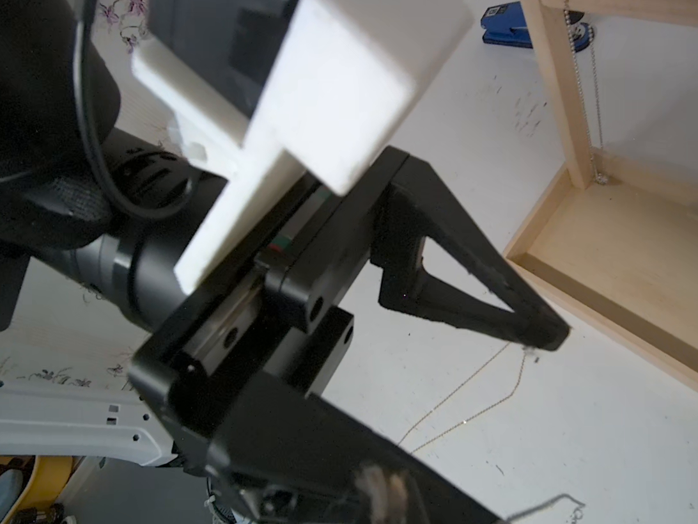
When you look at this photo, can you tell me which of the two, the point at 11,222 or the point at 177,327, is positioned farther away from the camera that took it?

The point at 11,222 sits farther back.

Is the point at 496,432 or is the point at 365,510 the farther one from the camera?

Probably the point at 496,432.

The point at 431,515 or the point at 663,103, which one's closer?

That would be the point at 431,515.

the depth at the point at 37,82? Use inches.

About 4.5 inches.

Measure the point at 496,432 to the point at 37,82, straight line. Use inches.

Best guess: 17.0 inches.

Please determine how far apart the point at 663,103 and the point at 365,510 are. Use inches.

Roughly 21.2 inches in a straight line.

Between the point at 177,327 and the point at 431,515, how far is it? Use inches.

Close to 2.9 inches.

